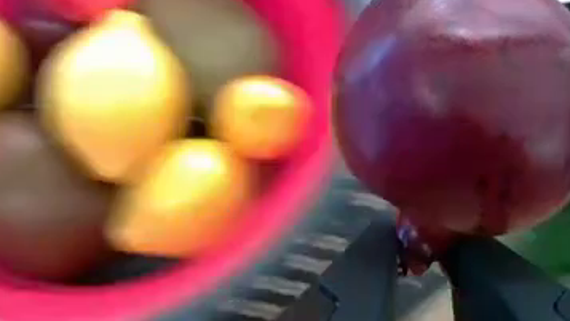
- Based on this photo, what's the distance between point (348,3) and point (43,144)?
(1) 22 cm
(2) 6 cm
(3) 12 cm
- (3) 12 cm
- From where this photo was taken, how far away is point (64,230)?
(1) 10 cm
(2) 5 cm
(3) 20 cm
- (3) 20 cm
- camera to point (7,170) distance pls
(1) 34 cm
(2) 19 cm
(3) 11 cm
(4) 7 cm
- (2) 19 cm
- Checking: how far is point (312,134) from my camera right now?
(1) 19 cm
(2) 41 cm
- (1) 19 cm
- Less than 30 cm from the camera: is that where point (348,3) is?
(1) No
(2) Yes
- (2) Yes
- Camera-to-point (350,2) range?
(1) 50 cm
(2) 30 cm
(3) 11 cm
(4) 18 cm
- (4) 18 cm
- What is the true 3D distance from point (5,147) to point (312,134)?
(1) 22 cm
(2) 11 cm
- (2) 11 cm
